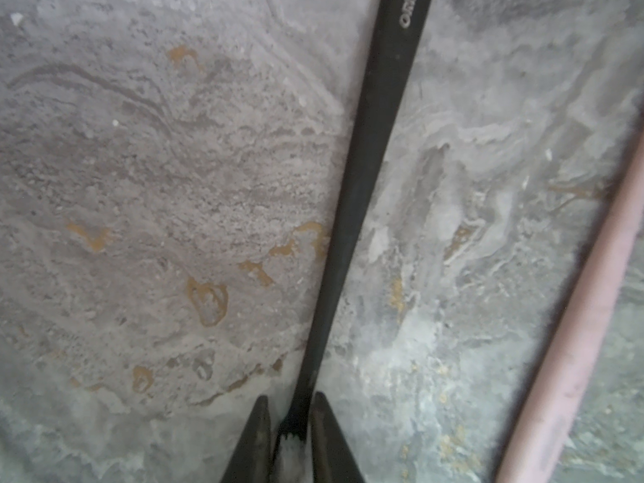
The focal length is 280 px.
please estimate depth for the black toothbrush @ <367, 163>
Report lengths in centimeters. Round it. 9
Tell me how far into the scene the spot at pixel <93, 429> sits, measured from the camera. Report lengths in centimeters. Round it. 9
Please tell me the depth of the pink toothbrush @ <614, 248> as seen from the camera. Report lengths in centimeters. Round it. 10
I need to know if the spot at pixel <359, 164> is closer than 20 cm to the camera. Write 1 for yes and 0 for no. 1
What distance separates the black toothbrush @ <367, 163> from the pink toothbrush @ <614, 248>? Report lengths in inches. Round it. 3
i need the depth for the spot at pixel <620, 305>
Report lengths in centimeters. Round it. 11
